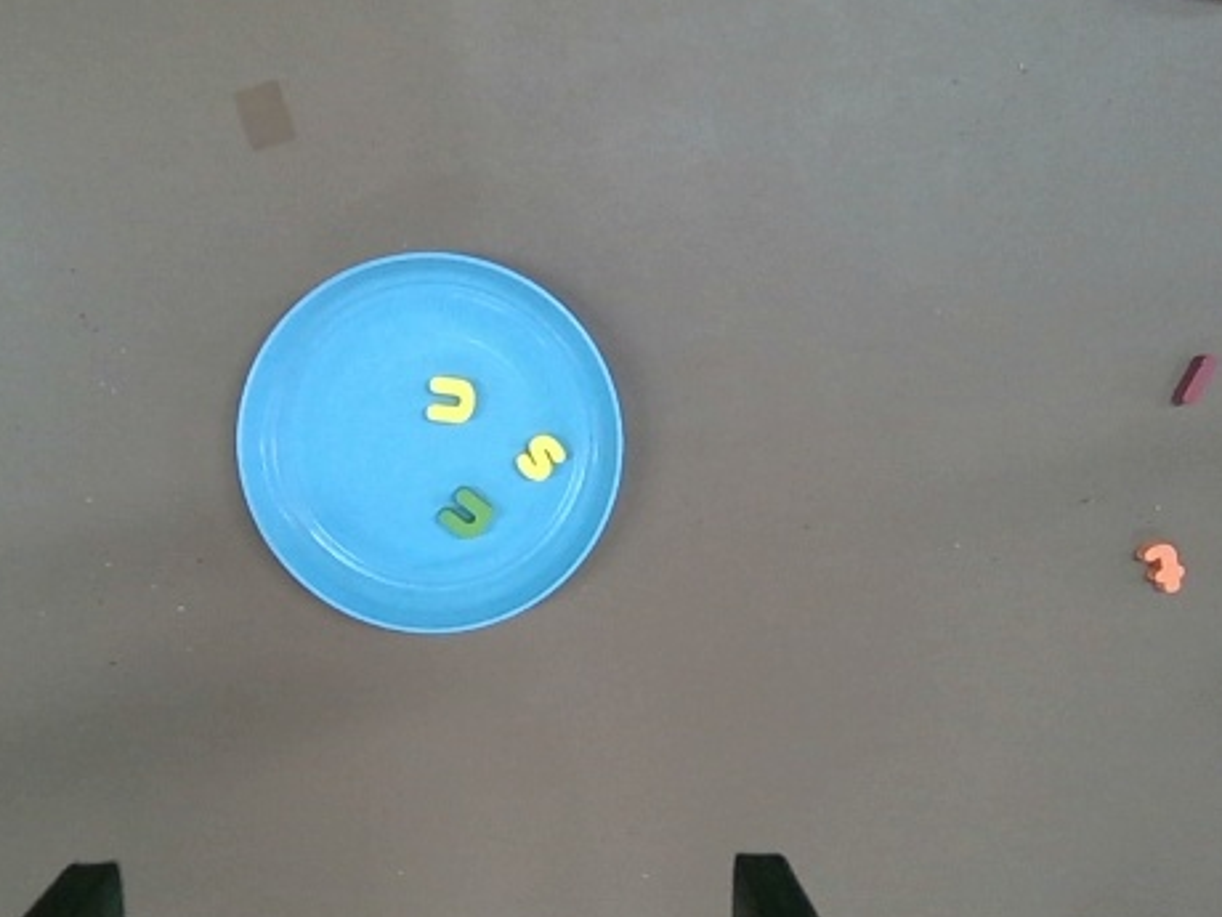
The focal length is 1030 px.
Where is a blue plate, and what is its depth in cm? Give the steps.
Position in the image: (346, 466)
Edges: (295, 307), (566, 578)
Span in pixels = √((566 − 295)² + (578 − 307)²) = 383 px
Real span ≈ 19.8 cm
Depth = focal length × real span / span in pixels = 1030 × 19.8 / 383 = 53.2 cm
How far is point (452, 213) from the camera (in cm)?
53.0
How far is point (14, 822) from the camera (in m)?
0.589
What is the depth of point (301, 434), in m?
0.540
